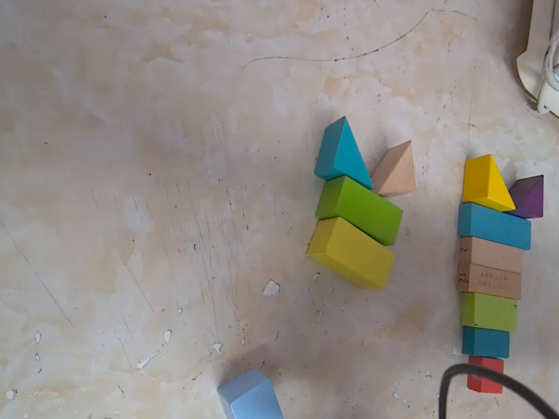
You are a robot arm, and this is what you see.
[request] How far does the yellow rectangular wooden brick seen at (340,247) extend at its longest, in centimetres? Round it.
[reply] 7cm
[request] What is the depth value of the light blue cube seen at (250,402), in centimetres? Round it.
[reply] 25cm
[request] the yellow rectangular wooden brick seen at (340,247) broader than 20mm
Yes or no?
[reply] Yes
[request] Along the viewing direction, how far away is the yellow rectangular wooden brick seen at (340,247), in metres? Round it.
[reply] 0.29m
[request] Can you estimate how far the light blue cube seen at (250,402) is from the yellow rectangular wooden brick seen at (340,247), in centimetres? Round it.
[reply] 12cm
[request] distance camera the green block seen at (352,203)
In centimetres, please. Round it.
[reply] 30cm
